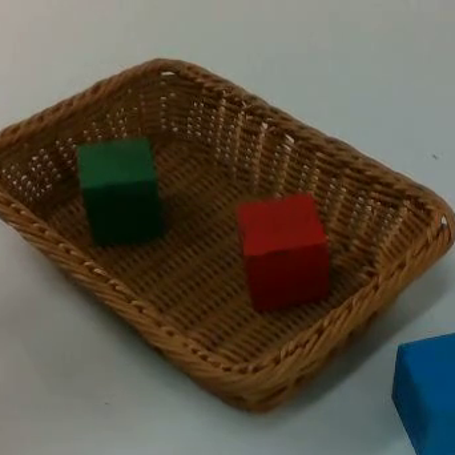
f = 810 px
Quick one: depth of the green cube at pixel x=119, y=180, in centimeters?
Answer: About 52.7 centimeters
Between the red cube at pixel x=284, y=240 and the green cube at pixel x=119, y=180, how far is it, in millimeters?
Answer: About 123 millimeters
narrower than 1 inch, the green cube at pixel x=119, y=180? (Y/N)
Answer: N
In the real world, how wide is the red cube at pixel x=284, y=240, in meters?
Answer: About 0.050 meters
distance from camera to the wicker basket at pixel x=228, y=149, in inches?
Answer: About 23.7 inches
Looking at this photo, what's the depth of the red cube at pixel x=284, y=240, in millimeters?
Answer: About 482 millimeters
